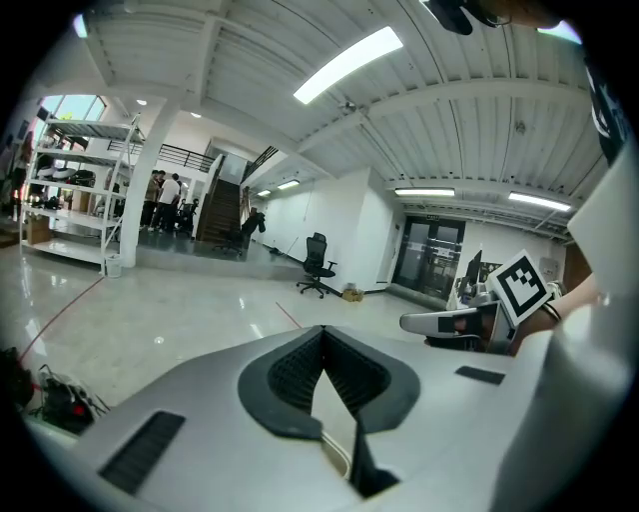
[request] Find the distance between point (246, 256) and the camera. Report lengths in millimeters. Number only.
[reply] 3119
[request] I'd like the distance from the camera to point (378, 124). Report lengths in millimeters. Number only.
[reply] 1670
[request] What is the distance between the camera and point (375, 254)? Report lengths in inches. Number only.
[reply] 138.9
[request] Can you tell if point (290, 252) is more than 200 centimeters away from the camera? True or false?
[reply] True.
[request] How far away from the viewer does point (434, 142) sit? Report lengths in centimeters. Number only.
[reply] 158.6
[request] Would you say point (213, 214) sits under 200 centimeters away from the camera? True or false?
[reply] False.
